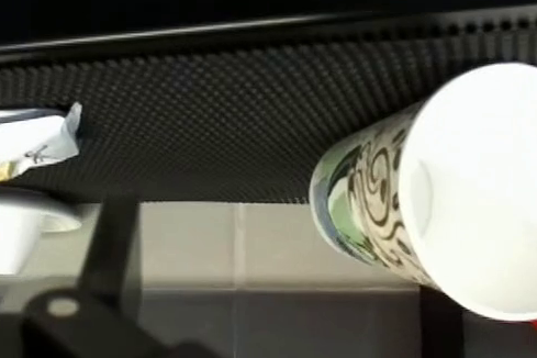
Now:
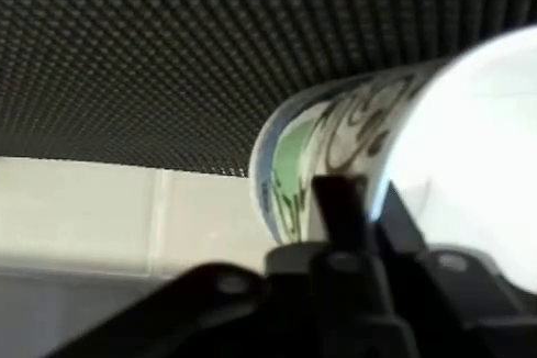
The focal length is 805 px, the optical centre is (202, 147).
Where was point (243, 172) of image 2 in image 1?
[305, 199]
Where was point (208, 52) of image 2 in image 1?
[288, 120]
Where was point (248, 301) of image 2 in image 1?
on the gripper
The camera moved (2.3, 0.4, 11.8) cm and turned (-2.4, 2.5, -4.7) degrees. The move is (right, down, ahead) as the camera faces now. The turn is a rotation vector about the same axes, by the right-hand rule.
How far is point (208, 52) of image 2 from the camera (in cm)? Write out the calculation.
Match in image 1: (288, 120)
Lens distortion: small
Corrected for the turn = (288, 120) rotated by (2.4, -2.5, 4.7) degrees = (256, 92)
Shift in x = 256 − 208 = 48 px
Pixels from centre = 256 − 202 = 54 px
Depth = (focal length × move right − pixels from centre × move ahead) ÷ shift = (805 × 2.3 − 54 × 11.8) ÷ 48 = (1851.5 − 637.2) ÷ 48 = 1214.3 ÷ 48 = 25.3 cm
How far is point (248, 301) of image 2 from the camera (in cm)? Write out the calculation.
Match in image 1: it moves with the camera, so can't triangulate
Estimated depth ≈ 11.7 cm
